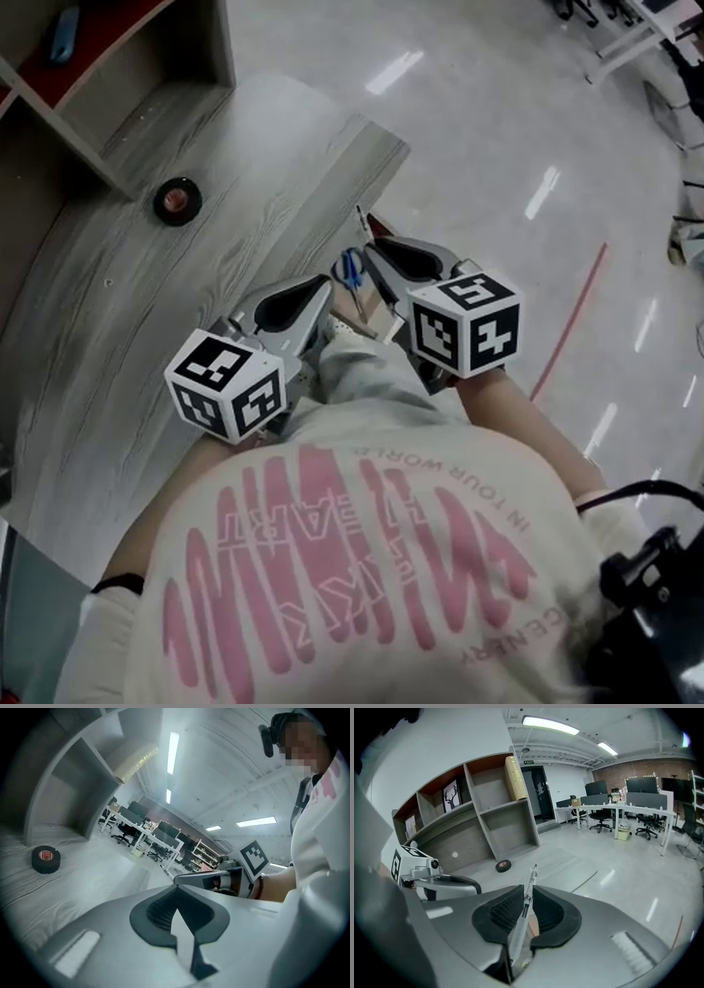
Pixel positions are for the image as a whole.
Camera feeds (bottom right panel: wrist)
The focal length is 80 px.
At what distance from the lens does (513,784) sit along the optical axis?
1.137ft

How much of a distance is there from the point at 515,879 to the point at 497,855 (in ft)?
0.675

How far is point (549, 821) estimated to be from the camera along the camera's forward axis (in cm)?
342.7

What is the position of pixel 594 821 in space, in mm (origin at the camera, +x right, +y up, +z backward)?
(2345, 827, -2466)

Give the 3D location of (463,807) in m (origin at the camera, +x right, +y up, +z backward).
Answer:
(-0.317, 0.178, -0.321)

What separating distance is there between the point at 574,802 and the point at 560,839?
1.246 metres

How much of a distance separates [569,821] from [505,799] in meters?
3.763

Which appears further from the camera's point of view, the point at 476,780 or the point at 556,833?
the point at 556,833

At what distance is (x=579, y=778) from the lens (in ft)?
9.798

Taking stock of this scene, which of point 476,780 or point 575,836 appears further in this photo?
point 575,836

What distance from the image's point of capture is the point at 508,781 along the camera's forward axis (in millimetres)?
400

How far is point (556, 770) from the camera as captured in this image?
273.8 cm

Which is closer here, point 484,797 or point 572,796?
point 484,797

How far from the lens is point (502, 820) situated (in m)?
0.505

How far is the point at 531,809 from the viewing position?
41.4 cm

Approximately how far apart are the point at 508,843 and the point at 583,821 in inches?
146.24

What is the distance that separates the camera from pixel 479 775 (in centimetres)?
36.7

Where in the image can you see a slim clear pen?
(529, 888)
